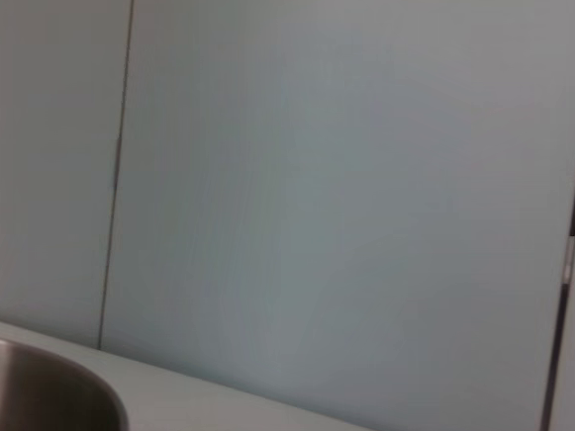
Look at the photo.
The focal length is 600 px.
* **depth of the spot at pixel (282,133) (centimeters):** 51.4
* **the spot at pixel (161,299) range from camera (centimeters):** 57.2
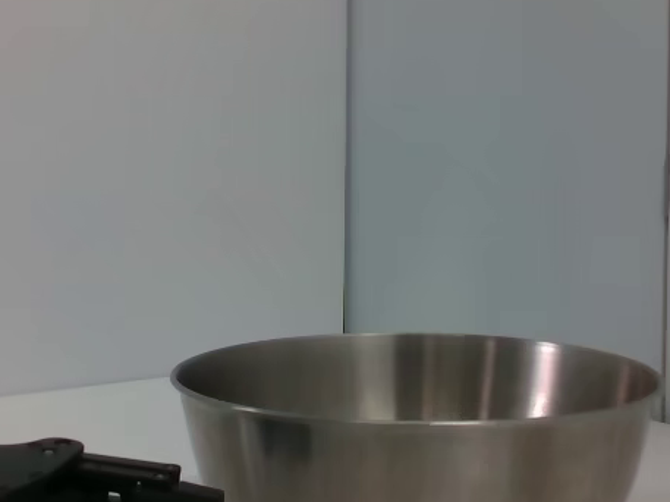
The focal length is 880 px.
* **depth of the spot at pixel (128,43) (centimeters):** 87.9
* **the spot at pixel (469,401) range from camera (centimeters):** 49.7
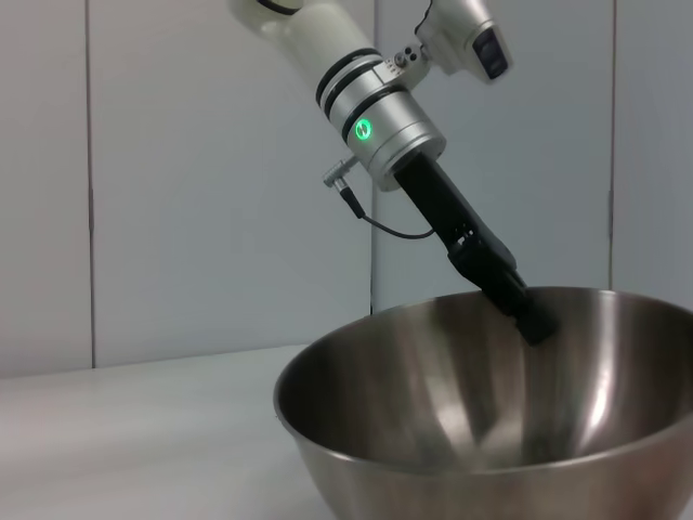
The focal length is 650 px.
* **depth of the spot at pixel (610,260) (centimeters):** 70.5
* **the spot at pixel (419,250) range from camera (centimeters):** 95.4
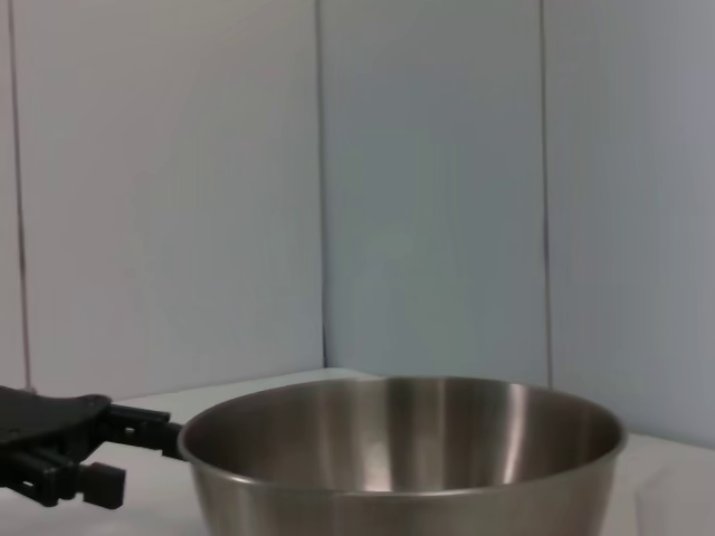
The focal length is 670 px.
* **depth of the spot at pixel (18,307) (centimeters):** 80.0
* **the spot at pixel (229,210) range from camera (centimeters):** 95.3
